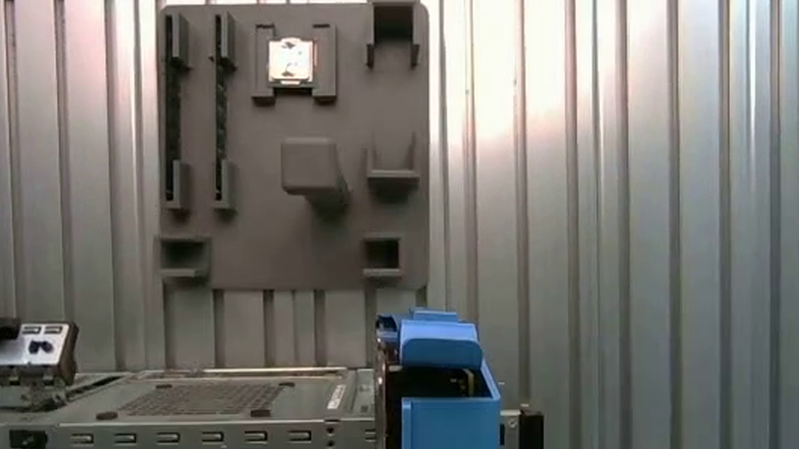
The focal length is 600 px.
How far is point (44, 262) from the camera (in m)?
0.471
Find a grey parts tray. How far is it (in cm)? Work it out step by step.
Pixel: (298, 106)
Opposite edges: (293, 5), (293, 287)
Size in the image = 287 - 5 = 282 px
Physical size ≈ 21.6 cm
Depth = focal length * physical size / size in the image = 600 * 21.6 / 282 = 46.0 cm
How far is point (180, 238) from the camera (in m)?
0.424
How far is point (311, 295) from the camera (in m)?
0.468
